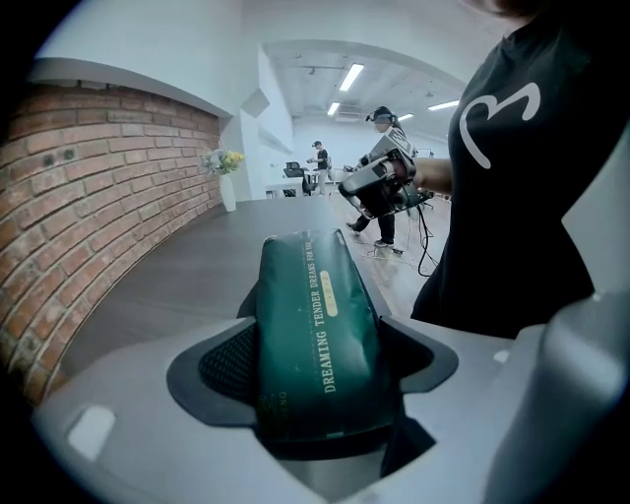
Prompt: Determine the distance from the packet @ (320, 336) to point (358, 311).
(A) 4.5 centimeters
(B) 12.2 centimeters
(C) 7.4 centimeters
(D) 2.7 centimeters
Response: D

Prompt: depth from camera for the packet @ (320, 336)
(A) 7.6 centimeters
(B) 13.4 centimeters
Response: A

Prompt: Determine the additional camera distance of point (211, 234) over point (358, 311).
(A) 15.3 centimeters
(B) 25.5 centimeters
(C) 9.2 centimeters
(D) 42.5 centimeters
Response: D

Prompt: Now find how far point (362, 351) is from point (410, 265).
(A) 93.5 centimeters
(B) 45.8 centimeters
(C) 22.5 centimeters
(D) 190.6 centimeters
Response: D

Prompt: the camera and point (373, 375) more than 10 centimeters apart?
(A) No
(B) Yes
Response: A

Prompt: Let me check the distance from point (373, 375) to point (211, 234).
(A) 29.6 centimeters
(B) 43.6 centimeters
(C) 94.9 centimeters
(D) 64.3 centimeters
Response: D

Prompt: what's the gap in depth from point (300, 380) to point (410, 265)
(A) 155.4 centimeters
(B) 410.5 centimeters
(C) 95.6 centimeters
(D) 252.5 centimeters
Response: A

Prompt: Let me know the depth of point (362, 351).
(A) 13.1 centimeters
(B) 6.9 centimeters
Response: B

